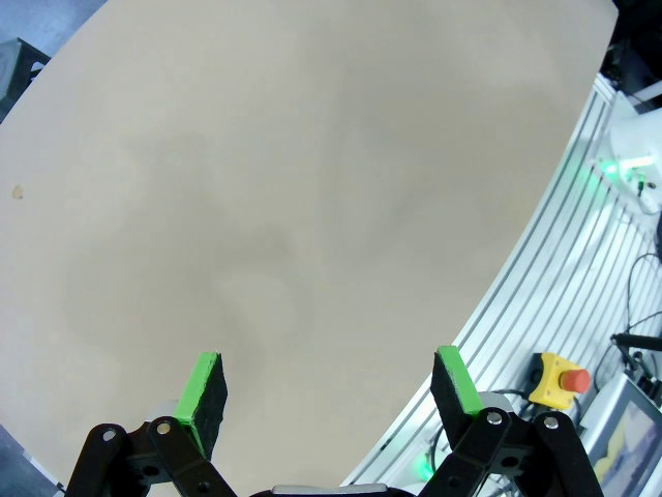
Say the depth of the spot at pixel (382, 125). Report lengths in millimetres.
Approximately 383 millimetres
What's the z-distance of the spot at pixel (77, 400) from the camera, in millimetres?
Approximately 323 millimetres
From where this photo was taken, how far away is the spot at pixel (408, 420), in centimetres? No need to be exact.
Approximately 51 centimetres
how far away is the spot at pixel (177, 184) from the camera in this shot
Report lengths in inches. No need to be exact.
Approximately 14 inches
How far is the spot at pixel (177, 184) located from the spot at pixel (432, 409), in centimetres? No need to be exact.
Approximately 46 centimetres
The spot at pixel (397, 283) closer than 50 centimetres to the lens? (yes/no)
Yes
